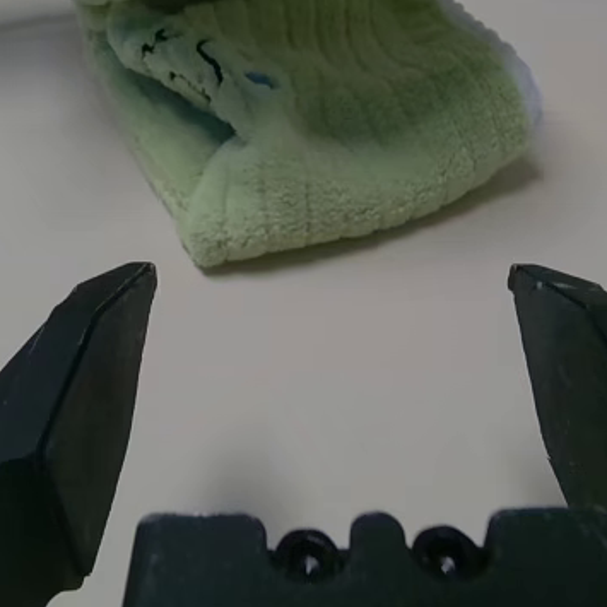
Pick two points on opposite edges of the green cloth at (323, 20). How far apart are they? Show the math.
Physical span ~ 14.4 cm
Endpoints: (94, 57), (452, 0)
Span in pixels = sqrt((452 - 94)**2 + (57 - 0)**2) = 363 px
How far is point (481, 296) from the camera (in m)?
0.210
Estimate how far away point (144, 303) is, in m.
0.121
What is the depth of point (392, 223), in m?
0.226
